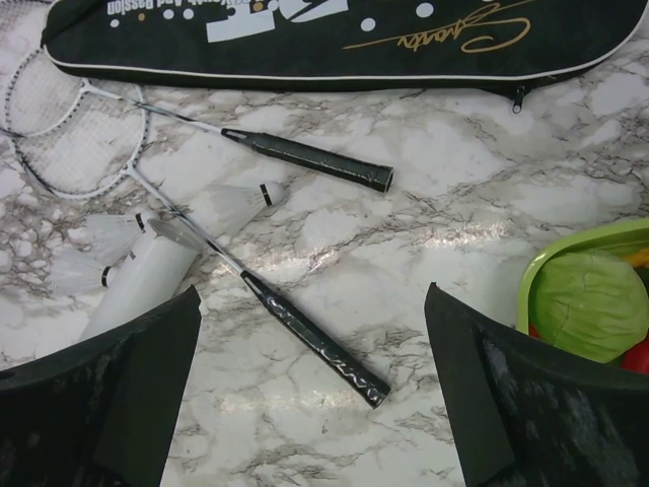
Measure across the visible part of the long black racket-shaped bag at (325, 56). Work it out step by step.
Real size ≈ 63.9 cm
Endpoints: (49, 56), (608, 56)
Apparent size = 608 - 49 = 559 px
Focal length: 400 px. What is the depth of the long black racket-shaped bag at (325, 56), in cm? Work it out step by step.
Distance from the camera = focal length · real size / apparent size = 400 · 63.9 / 559 = 45.7 cm
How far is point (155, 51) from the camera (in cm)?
48.5
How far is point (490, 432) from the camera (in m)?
0.09
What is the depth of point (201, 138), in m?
0.50
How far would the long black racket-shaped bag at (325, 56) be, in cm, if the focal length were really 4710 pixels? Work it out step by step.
Distance from the camera = focal length · real size / apparent size = 4710 · 63.9 / 559 = 538.4 cm
